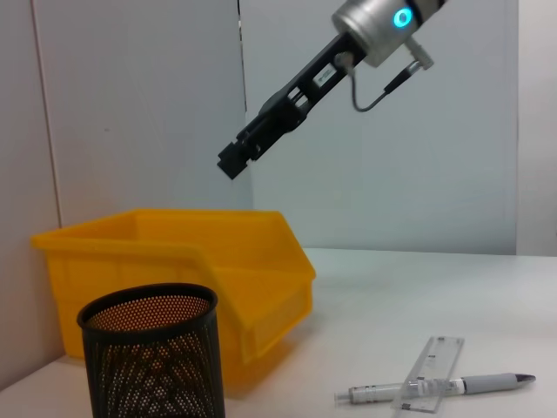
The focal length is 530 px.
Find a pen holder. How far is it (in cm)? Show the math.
Position in the image: (151, 335)
Endpoints: (85, 357), (219, 349)
Span in pixels = sqrt((219 - 85)**2 + (357 - 349)**2) = 134 px
Physical span ~ 7.6 cm
Depth = focal length * physical span / span in pixels = 530 * 7.6 / 134 = 30.1 cm
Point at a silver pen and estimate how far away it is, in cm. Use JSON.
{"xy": [471, 385], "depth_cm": 38.9}
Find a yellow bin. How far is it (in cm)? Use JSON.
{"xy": [246, 256], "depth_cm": 52.8}
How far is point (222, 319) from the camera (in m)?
0.39
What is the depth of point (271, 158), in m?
0.86
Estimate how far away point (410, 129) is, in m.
0.77
